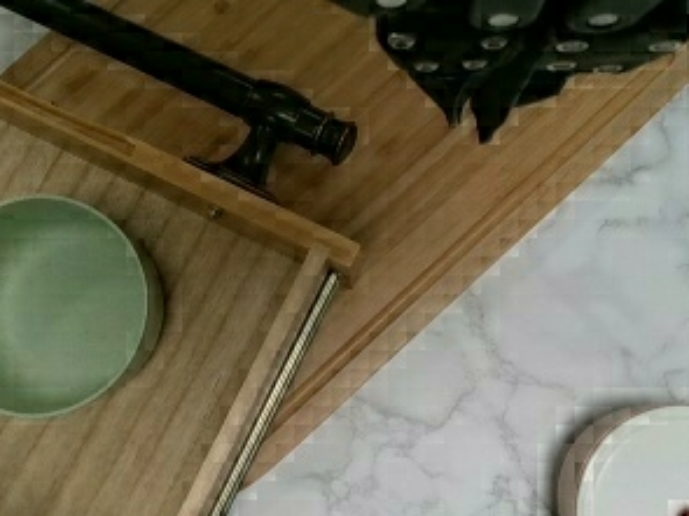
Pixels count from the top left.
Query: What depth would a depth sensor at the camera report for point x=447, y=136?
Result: Depth: 44.4 cm.
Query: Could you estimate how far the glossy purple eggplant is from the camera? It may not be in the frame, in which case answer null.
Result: null
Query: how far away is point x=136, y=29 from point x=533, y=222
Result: Somewhere around 25.2 cm.
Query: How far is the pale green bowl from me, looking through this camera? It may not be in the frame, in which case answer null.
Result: About 42.3 cm.
